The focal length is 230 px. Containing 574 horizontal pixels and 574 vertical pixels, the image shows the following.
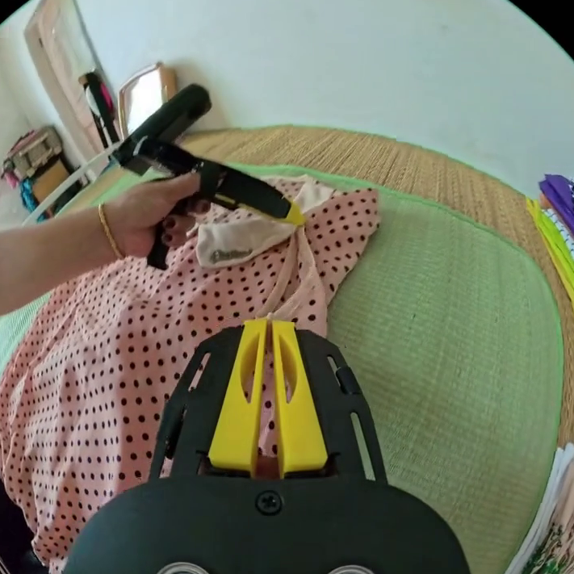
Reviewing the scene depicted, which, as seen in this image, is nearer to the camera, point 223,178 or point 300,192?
point 223,178

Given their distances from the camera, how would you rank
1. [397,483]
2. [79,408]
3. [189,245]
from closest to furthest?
[397,483], [79,408], [189,245]

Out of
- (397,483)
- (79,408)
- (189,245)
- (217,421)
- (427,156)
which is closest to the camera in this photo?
(217,421)

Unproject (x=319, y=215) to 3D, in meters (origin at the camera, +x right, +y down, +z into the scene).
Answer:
(0.044, -0.097, 0.305)

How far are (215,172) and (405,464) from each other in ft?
0.992

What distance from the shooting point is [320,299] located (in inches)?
8.74

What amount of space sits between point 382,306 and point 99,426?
34.1cm

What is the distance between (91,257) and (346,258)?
0.887 feet

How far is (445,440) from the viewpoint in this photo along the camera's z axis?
5.53 inches

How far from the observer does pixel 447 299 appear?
0.224 m

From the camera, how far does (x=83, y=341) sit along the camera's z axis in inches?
8.50

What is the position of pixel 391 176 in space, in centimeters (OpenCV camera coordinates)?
(20.0, -21.8, 39.4)

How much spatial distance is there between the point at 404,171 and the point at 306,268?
0.343 meters

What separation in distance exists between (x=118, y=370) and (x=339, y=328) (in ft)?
0.784

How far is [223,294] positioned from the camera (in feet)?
0.848

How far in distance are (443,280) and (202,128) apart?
97.4cm

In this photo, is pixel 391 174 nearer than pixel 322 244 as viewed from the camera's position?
No

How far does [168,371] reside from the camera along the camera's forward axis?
0.200m

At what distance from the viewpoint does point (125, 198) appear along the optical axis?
0.168m

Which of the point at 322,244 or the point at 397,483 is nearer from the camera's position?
the point at 397,483

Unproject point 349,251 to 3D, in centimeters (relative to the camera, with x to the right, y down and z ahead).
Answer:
(7.4, -4.4, 26.8)

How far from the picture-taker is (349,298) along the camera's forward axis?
238mm

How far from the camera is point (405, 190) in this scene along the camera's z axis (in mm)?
363
